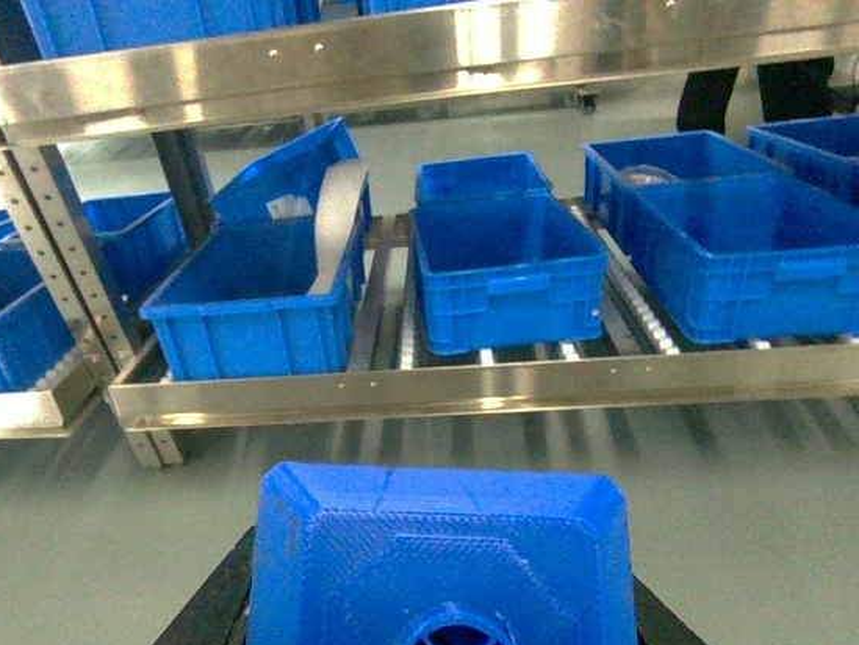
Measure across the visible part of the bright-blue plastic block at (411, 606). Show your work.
Actual size ≈ 4.3 cm
Edges: (249, 606), (634, 606)
Apparent size = 634 − 249 = 385 px
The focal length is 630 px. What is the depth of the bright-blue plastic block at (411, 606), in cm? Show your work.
Depth = focal length × actual size / apparent size = 630 × 4.3 / 385 = 7.0 cm
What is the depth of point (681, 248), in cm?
111.5
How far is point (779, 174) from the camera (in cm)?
133.6
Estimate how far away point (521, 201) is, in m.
1.415
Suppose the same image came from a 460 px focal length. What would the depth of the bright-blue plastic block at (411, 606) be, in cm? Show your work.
Depth = focal length × actual size / apparent size = 460 × 4.3 / 385 = 5.1 cm
